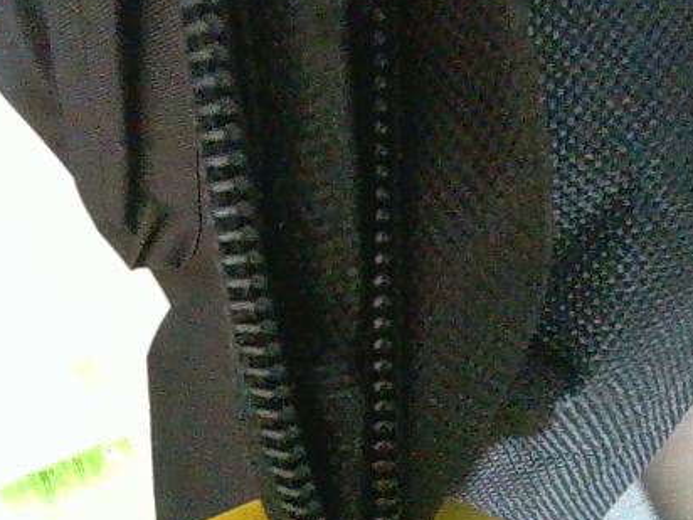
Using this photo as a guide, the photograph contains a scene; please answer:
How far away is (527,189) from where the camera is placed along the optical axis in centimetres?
6.1

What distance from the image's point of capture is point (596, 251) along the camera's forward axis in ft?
0.256

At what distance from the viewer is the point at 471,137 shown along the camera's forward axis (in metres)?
0.062

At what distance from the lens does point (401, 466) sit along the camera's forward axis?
63mm

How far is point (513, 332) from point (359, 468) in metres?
0.019

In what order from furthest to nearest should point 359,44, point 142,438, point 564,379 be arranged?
point 142,438
point 564,379
point 359,44

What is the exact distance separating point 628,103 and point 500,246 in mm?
27

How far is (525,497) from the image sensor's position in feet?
0.303

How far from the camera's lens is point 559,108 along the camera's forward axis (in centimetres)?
7.3

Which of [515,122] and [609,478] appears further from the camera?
[609,478]

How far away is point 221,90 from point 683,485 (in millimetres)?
149

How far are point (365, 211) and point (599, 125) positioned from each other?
0.102 feet

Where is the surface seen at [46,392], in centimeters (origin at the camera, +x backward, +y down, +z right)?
(-63.1, 12.8, -28.9)

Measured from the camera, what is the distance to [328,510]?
0.201 feet

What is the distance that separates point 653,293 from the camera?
3.20 inches

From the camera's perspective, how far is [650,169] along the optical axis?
0.252 feet

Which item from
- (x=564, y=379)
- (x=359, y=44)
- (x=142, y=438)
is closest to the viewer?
(x=359, y=44)

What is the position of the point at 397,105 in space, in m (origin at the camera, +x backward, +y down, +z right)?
(-0.063, -0.015, 0.005)

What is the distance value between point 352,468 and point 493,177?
0.100ft

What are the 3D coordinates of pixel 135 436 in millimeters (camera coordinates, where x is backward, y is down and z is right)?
(-580, 156, -186)

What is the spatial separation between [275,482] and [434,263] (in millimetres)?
25

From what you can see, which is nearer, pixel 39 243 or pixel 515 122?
pixel 515 122

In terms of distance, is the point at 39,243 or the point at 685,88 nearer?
the point at 685,88
